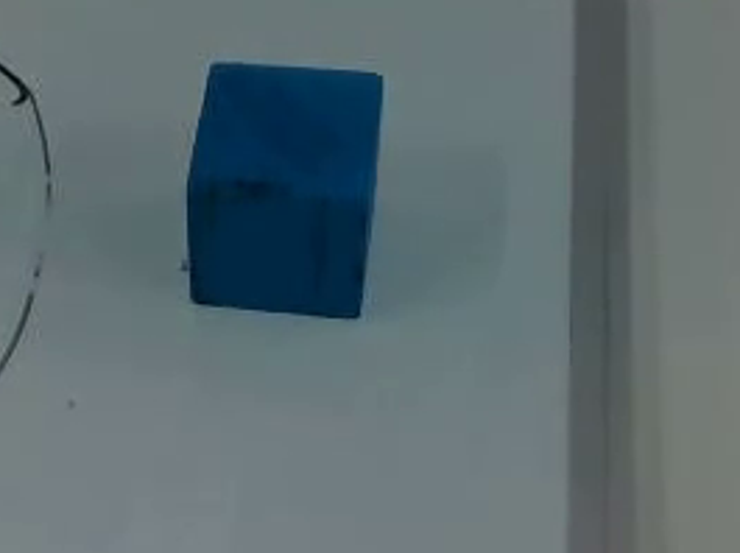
Width of the whole blue cube please.
=> 4.8 cm
camera to the whole blue cube distance pls
=> 44.2 cm
